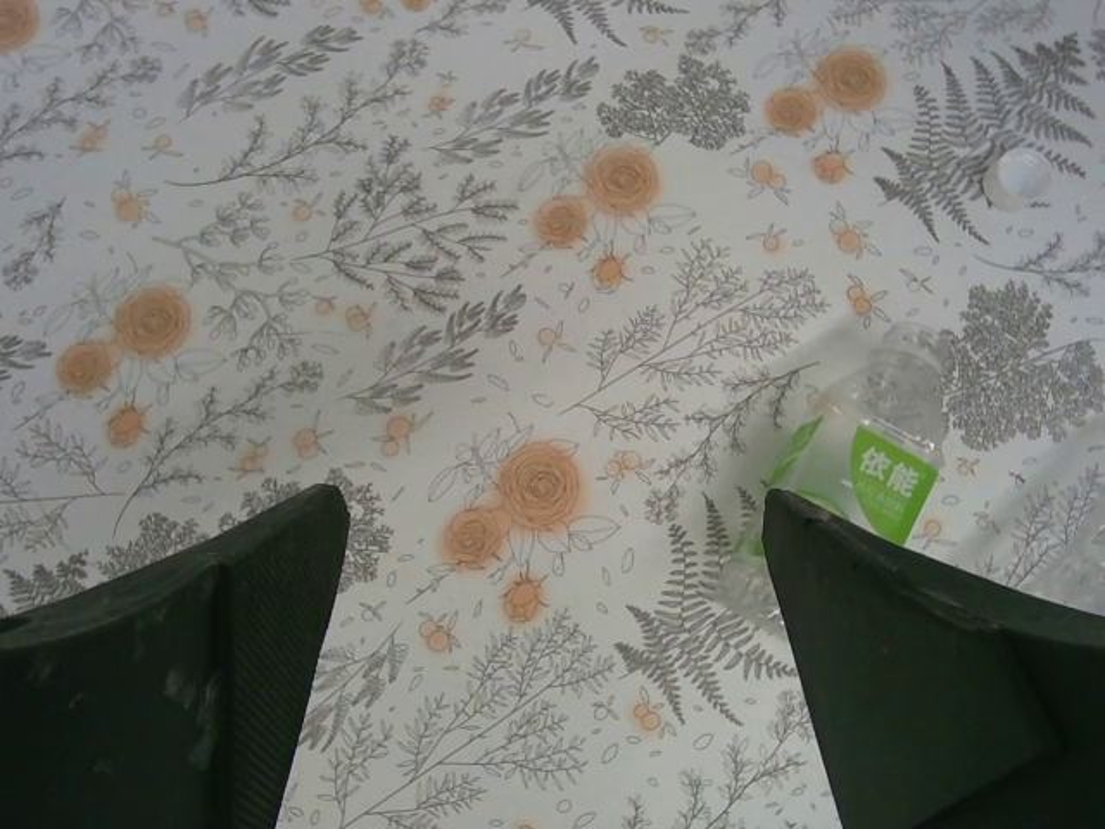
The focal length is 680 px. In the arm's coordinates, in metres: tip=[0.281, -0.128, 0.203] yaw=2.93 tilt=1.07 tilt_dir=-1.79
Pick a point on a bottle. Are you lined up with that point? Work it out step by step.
Bottle: pixel (865, 458)
Where the gripper would land, going straight down: (549, 532)
Error right in the image ≈ 0.137 m
Error up in the image ≈ 0.030 m
Image right, in the arm's axes = (cos(yaw), sin(yaw)) = (cos(2.93), sin(2.93)) = (-0.978, 0.210)
Image up, in the arm's axes = (-sin(yaw), cos(yaw)) = (-0.210, -0.978)
Move = error right · image right + error up · image up = 0.137 · (-0.978, 0.210) + 0.030 · (-0.210, -0.978) = (-0.140, -0.001) m
Goal = tip + move = (0.281, -0.128) + (-0.140, -0.001) = (0.141, -0.129) m
Distance to move = √((-0.140)² + (-0.001)²) = 0.140 m
Lined up (within 0.02 m)? 0.140 ≥ 0.02, so no
